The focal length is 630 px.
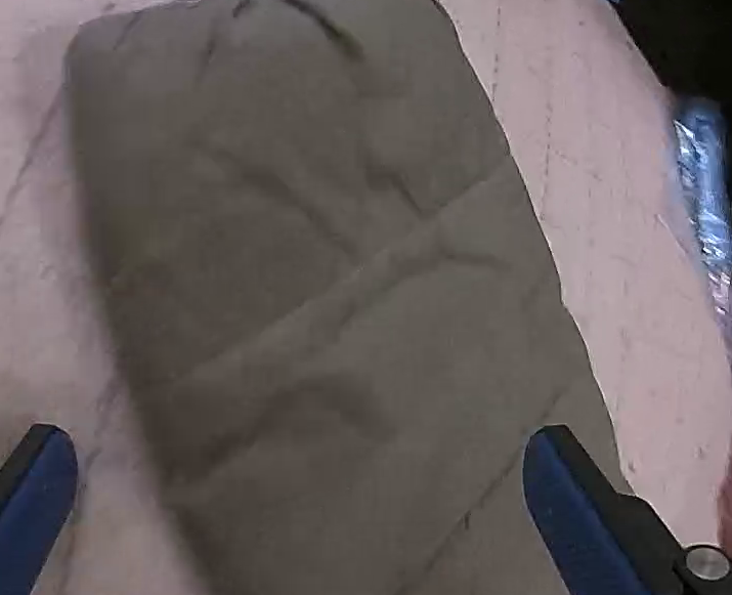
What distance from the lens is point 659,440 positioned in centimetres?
28.1

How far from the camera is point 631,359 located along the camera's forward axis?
266 mm

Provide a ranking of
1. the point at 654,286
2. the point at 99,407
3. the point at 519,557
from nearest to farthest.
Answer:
1. the point at 99,407
2. the point at 519,557
3. the point at 654,286

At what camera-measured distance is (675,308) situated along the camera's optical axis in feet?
1.02

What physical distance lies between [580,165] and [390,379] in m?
0.16

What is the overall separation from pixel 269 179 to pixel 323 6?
53mm

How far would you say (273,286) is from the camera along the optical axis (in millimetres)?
143

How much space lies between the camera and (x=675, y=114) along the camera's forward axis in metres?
0.37

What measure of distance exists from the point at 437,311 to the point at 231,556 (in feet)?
0.27

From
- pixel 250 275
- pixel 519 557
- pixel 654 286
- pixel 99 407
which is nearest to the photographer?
pixel 99 407

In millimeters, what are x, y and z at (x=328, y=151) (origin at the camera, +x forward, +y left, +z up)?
(156, 9, 37)

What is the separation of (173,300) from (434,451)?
7.6cm

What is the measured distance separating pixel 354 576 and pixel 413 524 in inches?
0.79

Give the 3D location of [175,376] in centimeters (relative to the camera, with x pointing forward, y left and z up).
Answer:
(12.9, 4.0, -1.7)

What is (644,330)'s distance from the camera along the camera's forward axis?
0.28 meters

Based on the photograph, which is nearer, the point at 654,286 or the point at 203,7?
the point at 203,7

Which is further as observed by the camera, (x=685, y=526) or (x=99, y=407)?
(x=685, y=526)

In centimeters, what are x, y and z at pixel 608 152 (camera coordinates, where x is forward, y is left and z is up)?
(28.8, -12.1, 6.9)

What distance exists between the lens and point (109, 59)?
0.418 ft

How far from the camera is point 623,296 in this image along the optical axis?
0.891 ft

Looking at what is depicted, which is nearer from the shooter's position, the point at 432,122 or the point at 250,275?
the point at 250,275

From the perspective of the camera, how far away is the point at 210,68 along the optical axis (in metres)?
0.14
